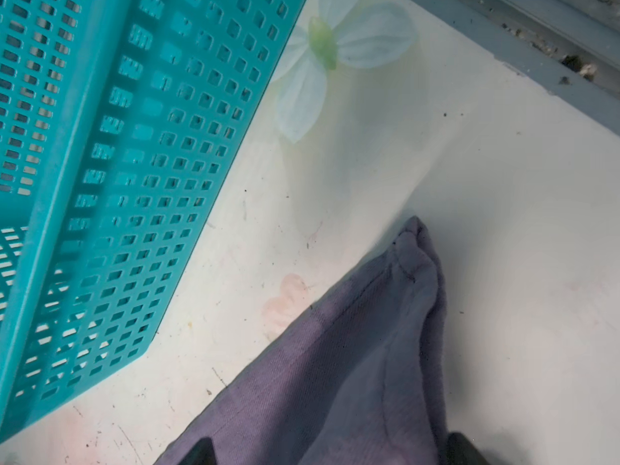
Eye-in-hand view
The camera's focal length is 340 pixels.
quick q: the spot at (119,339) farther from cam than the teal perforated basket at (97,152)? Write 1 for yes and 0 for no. 1
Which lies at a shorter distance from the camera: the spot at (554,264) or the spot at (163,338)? the spot at (554,264)
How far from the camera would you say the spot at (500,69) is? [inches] about 5.8 inches
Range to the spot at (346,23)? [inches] about 7.3 inches
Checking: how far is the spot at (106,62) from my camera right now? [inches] about 4.6 inches
